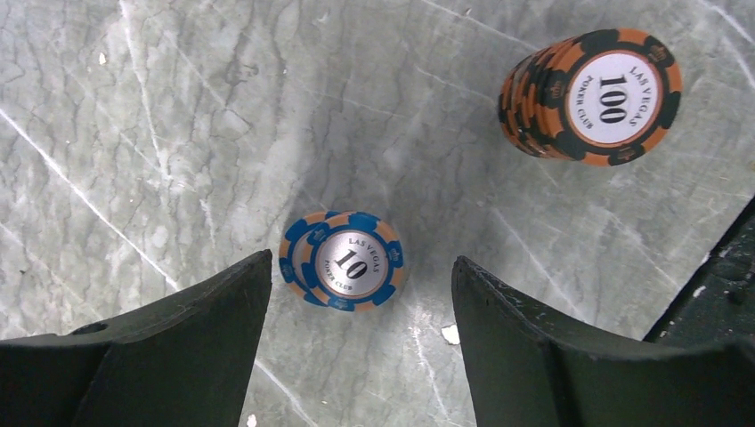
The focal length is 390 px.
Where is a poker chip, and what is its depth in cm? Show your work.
Pixel: (590, 98)
Edge pixels: (590, 32), (590, 164)
Apparent span = 164 - 32 = 132 px
Real span ≈ 3.8 cm
Distance = focal length * real span / apparent span = 390 * 3.8 / 132 = 11.2 cm
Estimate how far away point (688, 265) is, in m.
0.155
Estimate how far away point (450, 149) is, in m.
0.150
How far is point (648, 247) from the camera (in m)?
0.154
